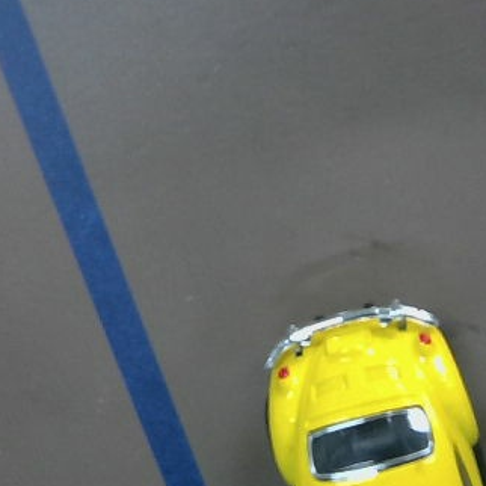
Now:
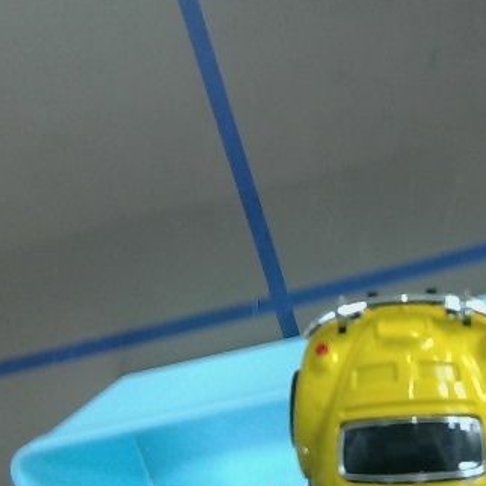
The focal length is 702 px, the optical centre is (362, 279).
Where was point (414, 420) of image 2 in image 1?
moved
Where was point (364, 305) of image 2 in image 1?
moved
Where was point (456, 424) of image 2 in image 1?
moved
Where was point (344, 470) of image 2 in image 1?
moved
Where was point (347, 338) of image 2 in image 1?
moved
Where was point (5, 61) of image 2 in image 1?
out of view
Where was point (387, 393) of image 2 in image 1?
moved
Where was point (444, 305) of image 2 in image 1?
moved
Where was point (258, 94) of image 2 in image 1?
[200, 294]
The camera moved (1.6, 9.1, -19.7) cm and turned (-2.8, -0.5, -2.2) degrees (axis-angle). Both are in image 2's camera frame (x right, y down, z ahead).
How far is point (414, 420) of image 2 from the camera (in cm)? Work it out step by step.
Same point in image 1: it moved, so can't triangulate
Depth ≈ 13.4 cm
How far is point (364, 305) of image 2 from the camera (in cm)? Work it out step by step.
Same point in image 1: it moved, so can't triangulate
Depth ≈ 15.3 cm
